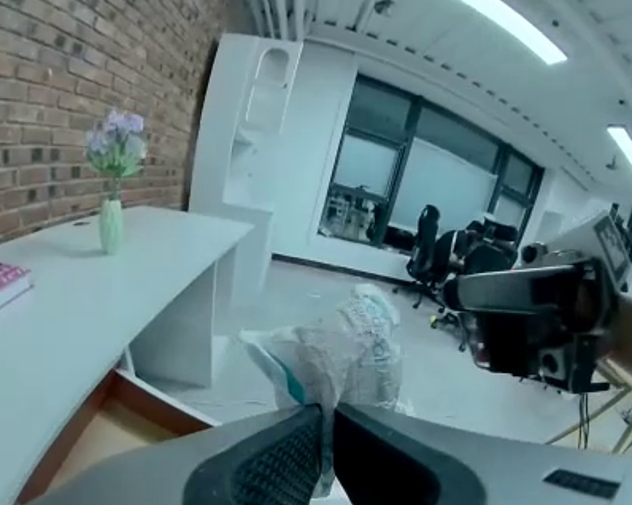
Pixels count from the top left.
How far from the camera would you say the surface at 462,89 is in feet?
8.9
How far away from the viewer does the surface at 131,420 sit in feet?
1.2
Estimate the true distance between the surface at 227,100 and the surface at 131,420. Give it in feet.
6.0
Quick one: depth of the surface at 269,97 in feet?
5.2
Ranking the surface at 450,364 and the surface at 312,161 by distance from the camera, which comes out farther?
surface at 312,161
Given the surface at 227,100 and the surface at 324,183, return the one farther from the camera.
surface at 324,183
